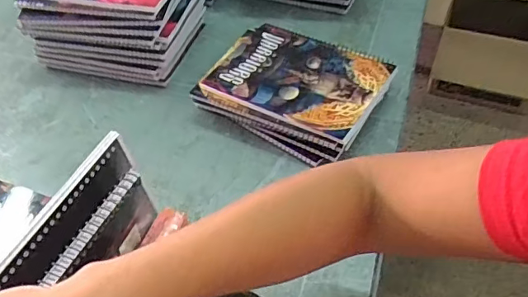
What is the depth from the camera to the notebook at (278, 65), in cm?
61.8
